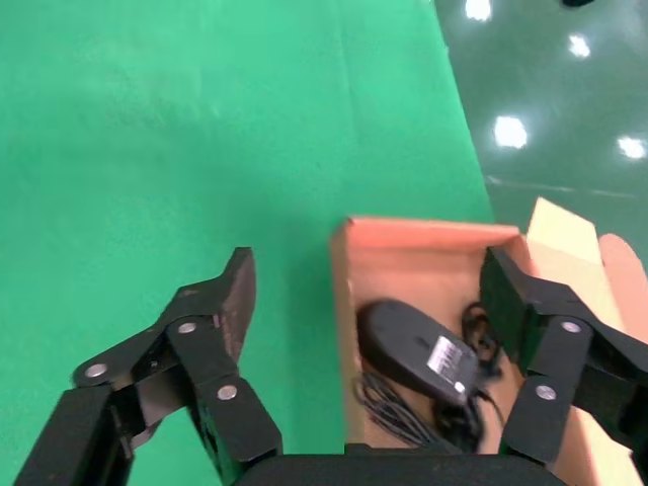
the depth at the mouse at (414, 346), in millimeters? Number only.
363
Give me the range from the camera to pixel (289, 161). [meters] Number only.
0.46
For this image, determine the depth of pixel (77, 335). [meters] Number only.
0.34
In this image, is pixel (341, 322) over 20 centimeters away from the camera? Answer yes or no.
Yes
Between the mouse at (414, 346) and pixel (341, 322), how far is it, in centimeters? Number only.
6
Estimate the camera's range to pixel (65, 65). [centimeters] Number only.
43
